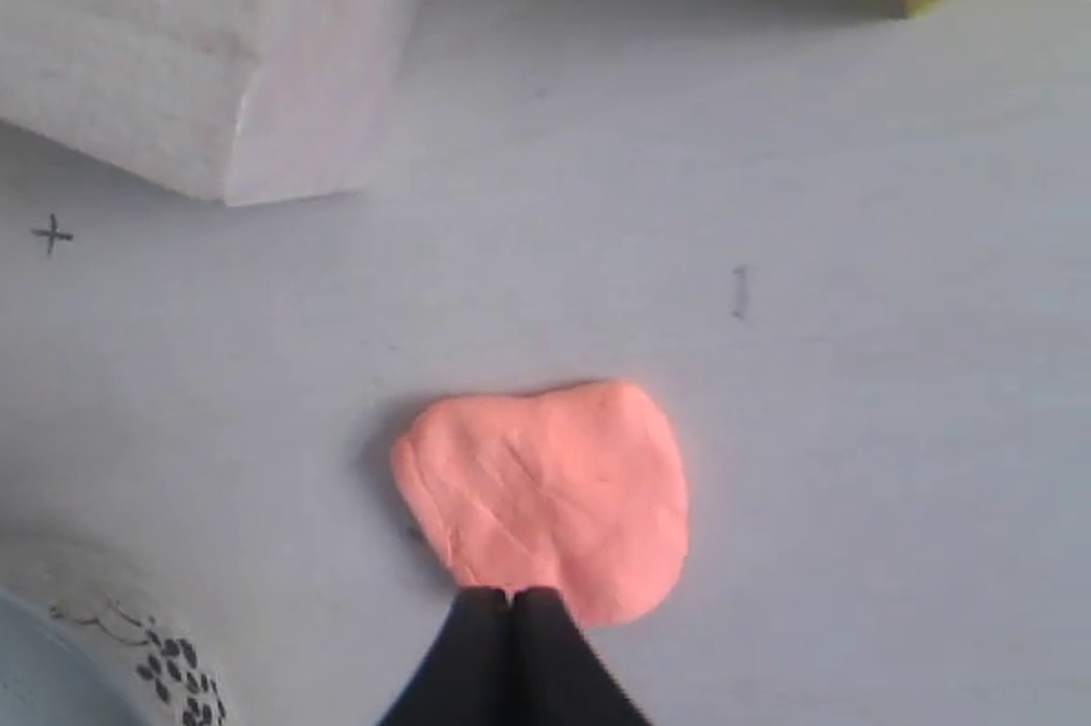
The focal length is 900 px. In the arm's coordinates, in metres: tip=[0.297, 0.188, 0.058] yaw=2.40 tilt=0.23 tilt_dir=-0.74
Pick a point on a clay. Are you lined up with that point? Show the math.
Clay: at (546, 491)
Going straight down, the gripper lands at: (585, 449)
Gap right in the image ≈ -0.007 m
Gap up in the image ≈ -0.010 m
Image right, in the arm's axes = (cos(yaw), sin(yaw)) = (cos(2.40), sin(2.40)) = (-0.737, 0.675)
Image up, in the arm's axes = (-sin(yaw), cos(yaw)) = (-0.675, -0.737)
Move = gap right × image right + gap up × image up = -0.007 × (-0.737, 0.675) + (-0.010) × (-0.675, -0.737) = (0.012, 0.003) m
Target = tip + move = (0.297, 0.188) + (0.012, 0.003) = (0.309, 0.191) m
Distance to move = √(0.012² + 0.003²) = 0.012 m
Lined up (within 0.02 m)? 0.012 < 0.02, so yes
